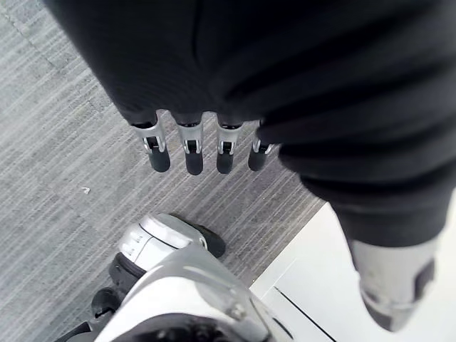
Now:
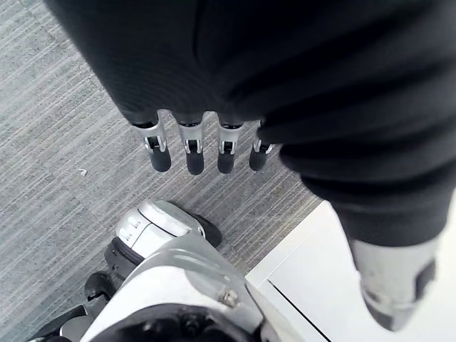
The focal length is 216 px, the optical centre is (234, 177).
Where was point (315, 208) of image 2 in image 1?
[317, 212]
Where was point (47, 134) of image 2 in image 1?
[50, 156]
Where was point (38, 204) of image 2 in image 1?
[44, 225]
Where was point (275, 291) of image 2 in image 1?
[281, 296]
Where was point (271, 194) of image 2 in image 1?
[271, 200]
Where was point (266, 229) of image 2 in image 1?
[270, 236]
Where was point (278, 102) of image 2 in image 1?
on the gripper
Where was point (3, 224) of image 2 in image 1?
[11, 246]
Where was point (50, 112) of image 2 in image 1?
[53, 135]
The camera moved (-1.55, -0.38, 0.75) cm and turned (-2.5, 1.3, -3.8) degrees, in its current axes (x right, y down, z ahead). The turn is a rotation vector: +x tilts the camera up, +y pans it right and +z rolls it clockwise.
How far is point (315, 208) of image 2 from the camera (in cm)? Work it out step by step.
Match in image 1: (317, 212)
Lens distortion: small
Corrected for the turn = (317, 212) rotated by (2.5, -1.3, 3.8) degrees = (309, 207)
Disparity in x = 309 - 315 = -6 px, too small to triangulate
Depth ≈ 66.9 cm
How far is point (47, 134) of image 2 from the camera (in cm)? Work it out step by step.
Match in image 1: (50, 156)
Lens distortion: small
Corrected for the turn = (50, 156) rotated by (2.5, -1.3, 3.8) degrees = (42, 133)
Disparity in x = 42 - 47 = -5 px, too small to triangulate
Depth ≈ 53.1 cm
